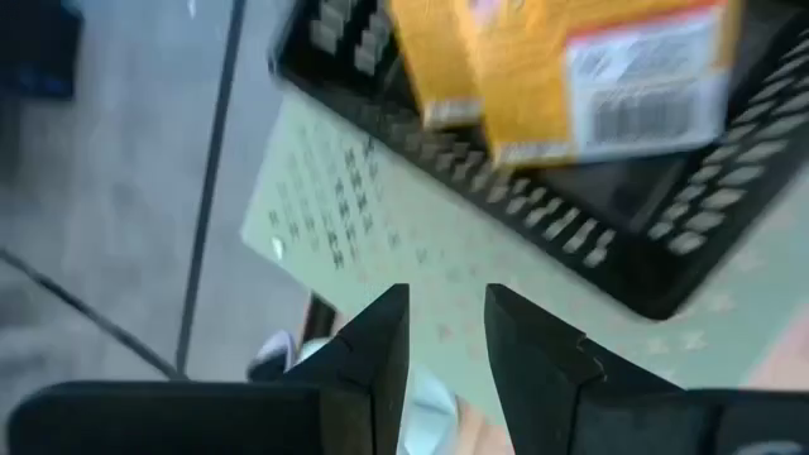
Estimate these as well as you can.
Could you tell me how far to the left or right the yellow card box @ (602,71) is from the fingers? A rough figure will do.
Right by 2 inches
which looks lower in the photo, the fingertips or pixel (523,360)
Pixel (523,360)
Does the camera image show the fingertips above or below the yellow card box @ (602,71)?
Below
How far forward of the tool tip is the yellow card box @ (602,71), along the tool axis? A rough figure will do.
2 inches
